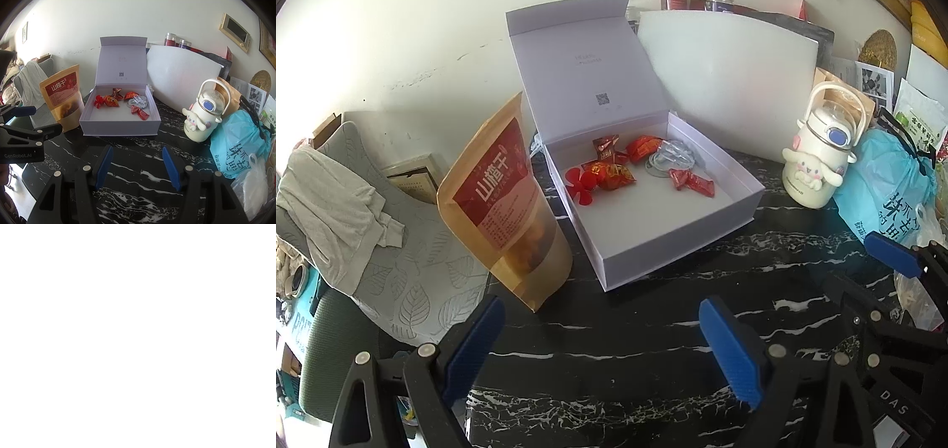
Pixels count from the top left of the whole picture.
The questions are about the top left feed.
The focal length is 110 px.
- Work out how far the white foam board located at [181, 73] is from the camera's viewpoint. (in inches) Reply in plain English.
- About 13.5 inches.
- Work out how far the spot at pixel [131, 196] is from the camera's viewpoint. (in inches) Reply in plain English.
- About 7.2 inches.
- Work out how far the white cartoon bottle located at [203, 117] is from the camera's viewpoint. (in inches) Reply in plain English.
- About 9.3 inches.
